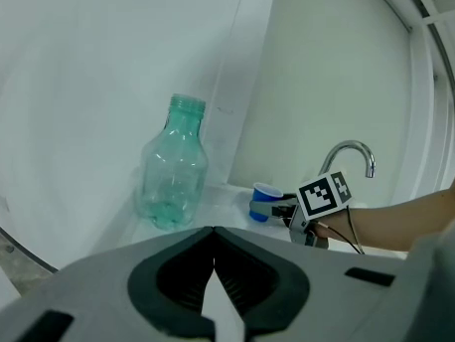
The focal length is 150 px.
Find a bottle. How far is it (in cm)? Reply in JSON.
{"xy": [173, 159], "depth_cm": 24.7}
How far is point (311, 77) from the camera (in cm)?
52.4
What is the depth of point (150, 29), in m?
0.316
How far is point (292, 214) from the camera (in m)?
0.253
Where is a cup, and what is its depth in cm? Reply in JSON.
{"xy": [263, 193], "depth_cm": 33.2}
